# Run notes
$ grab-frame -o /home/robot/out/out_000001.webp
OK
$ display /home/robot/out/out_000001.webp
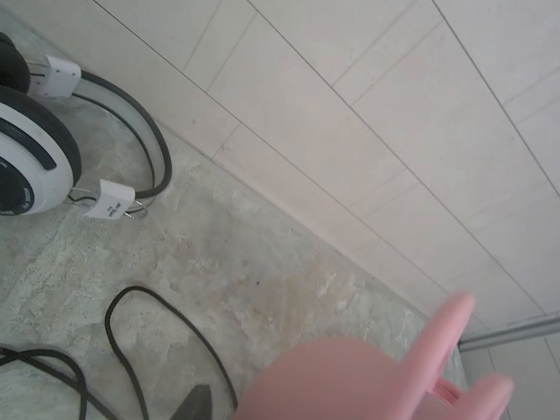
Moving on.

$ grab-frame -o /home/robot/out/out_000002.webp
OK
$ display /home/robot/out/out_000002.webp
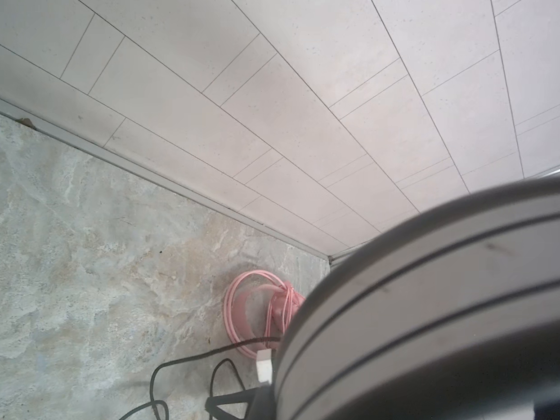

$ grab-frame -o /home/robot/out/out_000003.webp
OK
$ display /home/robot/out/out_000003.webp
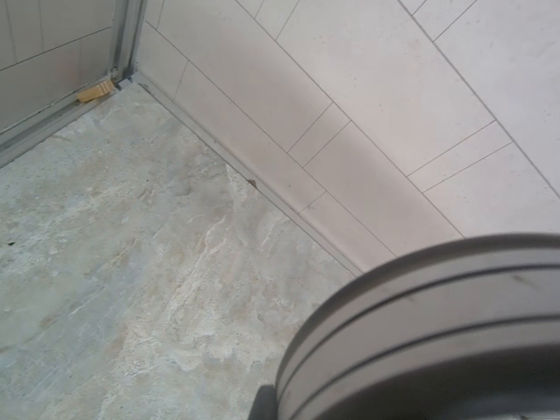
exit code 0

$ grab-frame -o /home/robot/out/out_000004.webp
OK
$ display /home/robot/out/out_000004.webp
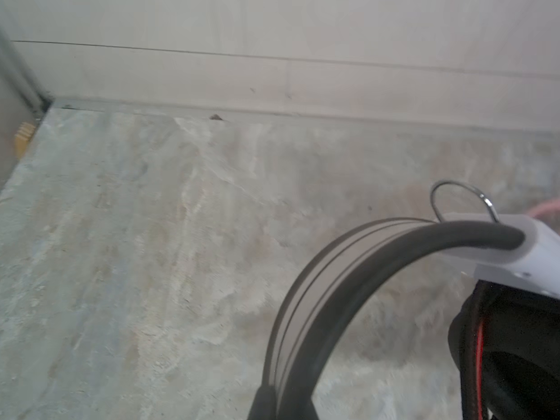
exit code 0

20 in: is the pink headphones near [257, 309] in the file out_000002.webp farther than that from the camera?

Yes.

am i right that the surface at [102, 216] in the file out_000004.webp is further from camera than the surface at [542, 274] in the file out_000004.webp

Yes.

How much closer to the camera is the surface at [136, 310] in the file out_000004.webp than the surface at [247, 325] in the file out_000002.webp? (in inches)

12.4 in.

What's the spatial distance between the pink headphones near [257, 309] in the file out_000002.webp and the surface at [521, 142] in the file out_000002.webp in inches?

~26.6 in.

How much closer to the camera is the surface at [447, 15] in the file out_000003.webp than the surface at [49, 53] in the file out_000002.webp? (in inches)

3.0 in.

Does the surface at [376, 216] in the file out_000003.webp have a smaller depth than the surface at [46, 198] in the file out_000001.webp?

No.

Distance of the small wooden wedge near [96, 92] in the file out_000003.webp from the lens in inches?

~18.5 in.

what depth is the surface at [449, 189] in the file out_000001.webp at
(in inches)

~19.5 in.

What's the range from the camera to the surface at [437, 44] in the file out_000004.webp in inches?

~15.9 in.

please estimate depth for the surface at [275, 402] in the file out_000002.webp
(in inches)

~2.9 in.

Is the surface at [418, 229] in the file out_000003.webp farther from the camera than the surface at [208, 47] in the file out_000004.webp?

Yes.

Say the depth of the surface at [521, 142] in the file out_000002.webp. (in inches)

~26.3 in.

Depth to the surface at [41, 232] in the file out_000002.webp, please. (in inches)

~16.3 in.

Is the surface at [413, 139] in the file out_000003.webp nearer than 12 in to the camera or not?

No.

